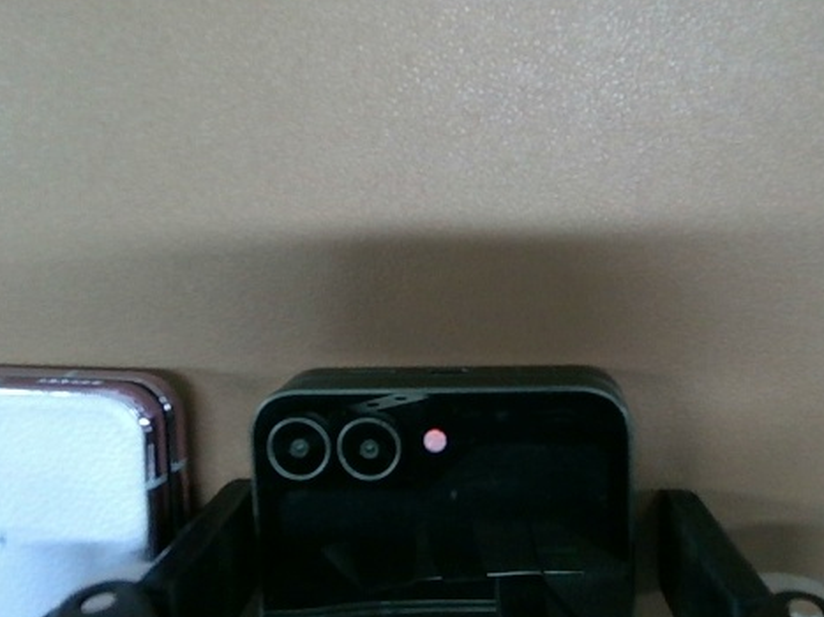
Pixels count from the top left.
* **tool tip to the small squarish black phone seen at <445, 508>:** 4.2 cm
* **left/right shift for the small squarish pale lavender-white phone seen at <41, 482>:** left by 7.8 cm
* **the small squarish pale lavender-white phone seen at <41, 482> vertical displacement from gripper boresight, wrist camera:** up by 2.0 cm
